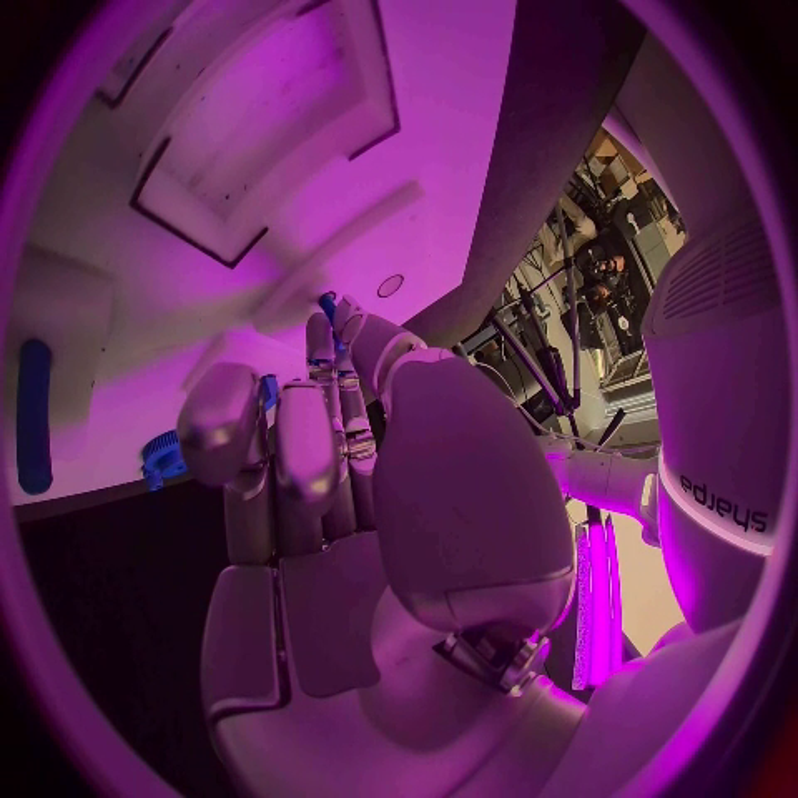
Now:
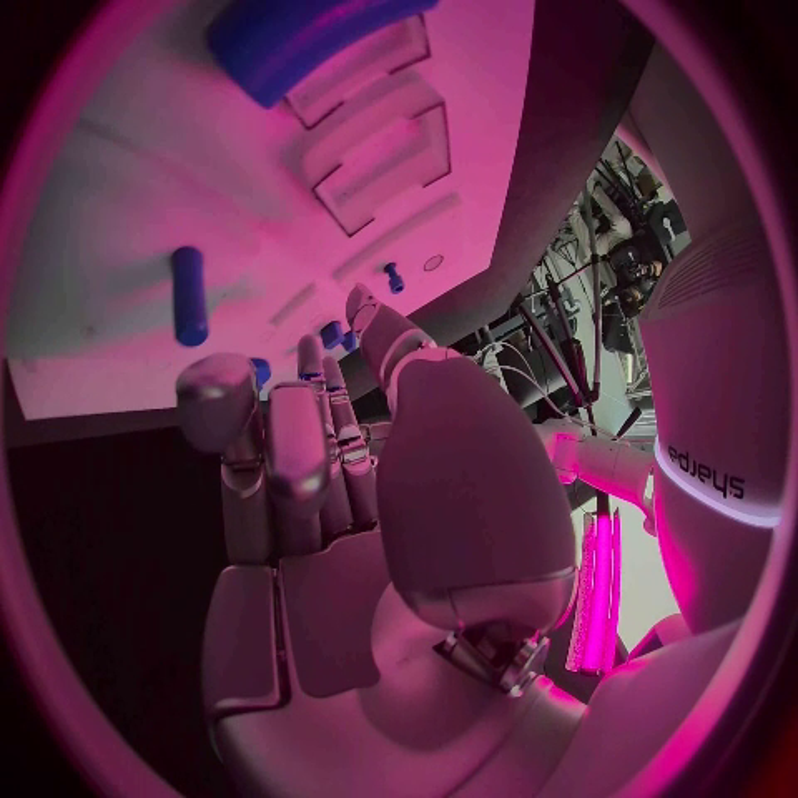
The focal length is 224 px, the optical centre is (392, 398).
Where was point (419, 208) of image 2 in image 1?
[361, 209]
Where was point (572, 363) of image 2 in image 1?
[551, 372]
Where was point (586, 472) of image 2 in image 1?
[576, 490]
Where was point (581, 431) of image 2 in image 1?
[567, 447]
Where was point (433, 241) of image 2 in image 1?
[387, 257]
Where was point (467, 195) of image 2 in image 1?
[432, 187]
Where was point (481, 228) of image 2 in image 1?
[451, 235]
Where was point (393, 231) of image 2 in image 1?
[325, 248]
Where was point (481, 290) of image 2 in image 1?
[452, 309]
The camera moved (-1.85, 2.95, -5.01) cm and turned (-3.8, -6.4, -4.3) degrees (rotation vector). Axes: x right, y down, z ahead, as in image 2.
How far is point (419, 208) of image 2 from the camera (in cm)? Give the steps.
Same point in image 1: (361, 209)
Lens distortion: too large to triangulate
Estimated depth ≈ 14.0 cm
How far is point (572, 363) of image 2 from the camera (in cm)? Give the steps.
Same point in image 1: (551, 372)
Lens distortion: too large to triangulate
Estimated depth ≈ 60.0 cm
